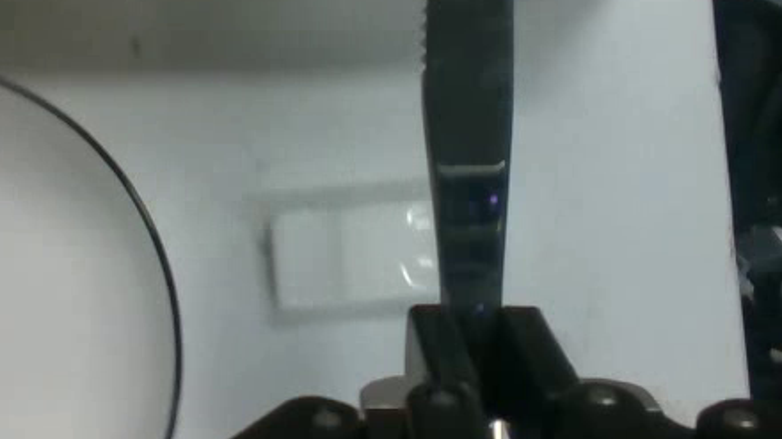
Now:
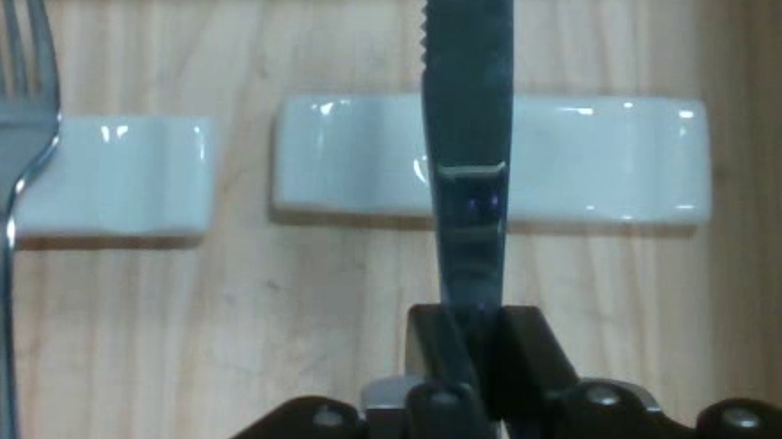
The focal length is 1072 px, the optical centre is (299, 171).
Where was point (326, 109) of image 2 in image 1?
out of view
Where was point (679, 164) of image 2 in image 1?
out of view
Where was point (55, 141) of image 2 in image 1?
out of view
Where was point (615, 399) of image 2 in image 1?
on the gripper
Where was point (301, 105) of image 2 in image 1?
out of view
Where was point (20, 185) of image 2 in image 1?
out of view
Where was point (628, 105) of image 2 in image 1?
out of view
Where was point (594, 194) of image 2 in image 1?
out of view
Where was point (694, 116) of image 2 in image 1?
out of view
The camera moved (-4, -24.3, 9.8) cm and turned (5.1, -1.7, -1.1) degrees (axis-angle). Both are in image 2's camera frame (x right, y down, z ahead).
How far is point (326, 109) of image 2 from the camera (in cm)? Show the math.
In image 1: out of view, so can't triangulate
Estimated depth ≈ 27.8 cm
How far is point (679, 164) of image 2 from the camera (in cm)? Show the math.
In image 1: out of view, so can't triangulate
Estimated depth ≈ 27.2 cm
